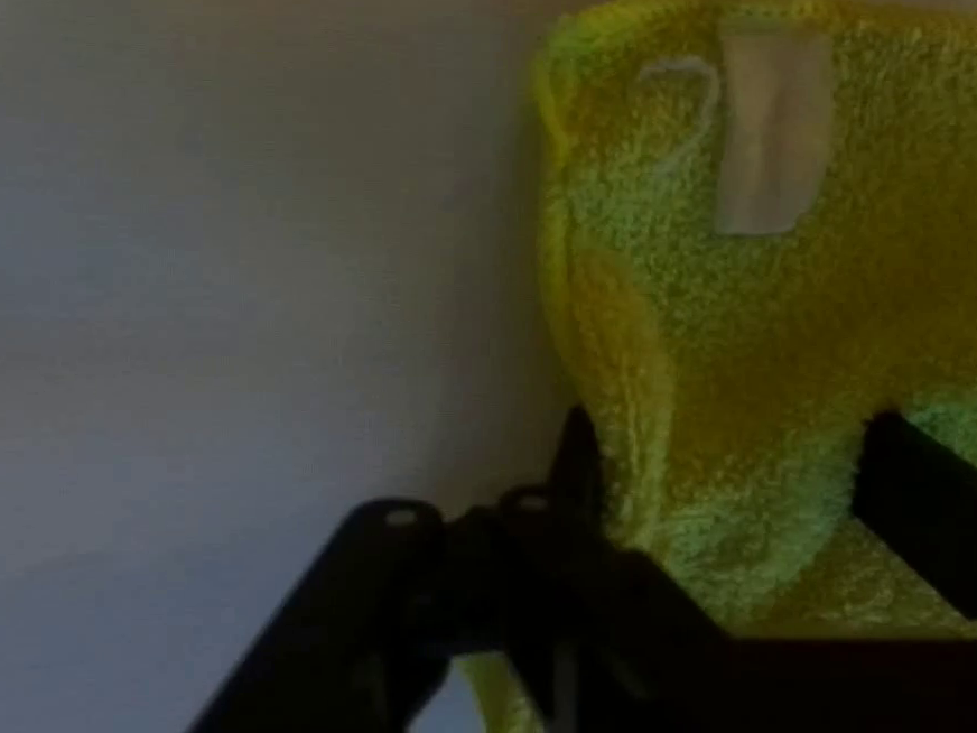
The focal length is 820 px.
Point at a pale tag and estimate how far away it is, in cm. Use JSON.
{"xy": [775, 128], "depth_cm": 16.0}
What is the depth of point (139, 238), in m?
0.162
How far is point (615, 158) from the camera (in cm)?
15.7
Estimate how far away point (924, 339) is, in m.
0.165
